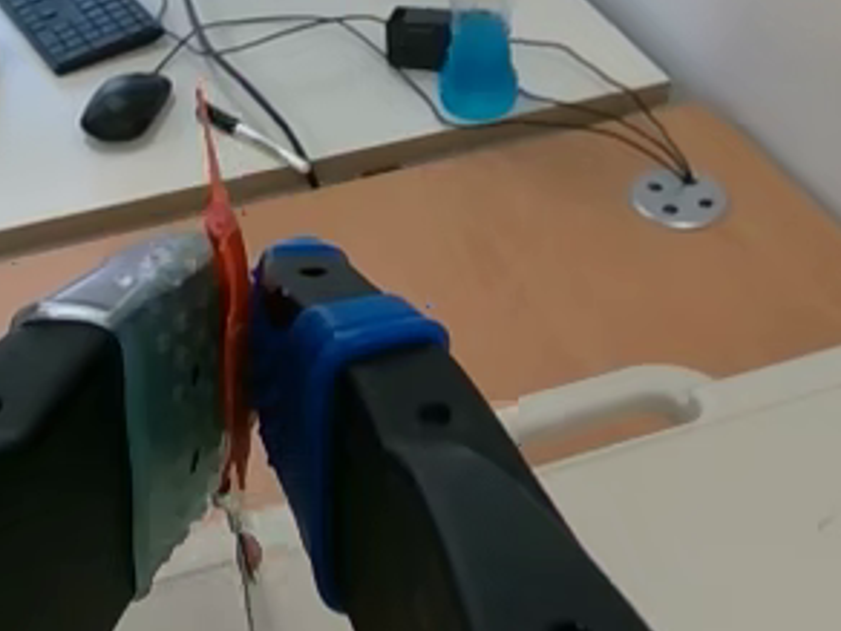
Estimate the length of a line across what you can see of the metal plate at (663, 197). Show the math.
Real span: about 7.3 cm
Edge pixels: (631, 194), (725, 207)
Span in pixels = sqrt((725 - 631)^2 + (207 - 194)^2) = 95 px
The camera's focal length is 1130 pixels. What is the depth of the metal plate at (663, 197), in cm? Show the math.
Distance from the camera = focal length * real span / span in pixels = 1130 * 7.3 / 95 = 86.8 cm
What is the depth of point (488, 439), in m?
0.09
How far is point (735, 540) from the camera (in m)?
0.40
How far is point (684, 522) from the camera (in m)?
0.41
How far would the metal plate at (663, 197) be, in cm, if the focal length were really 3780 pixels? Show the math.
Distance from the camera = focal length * real span / span in pixels = 3780 * 7.3 / 95 = 290.5 cm
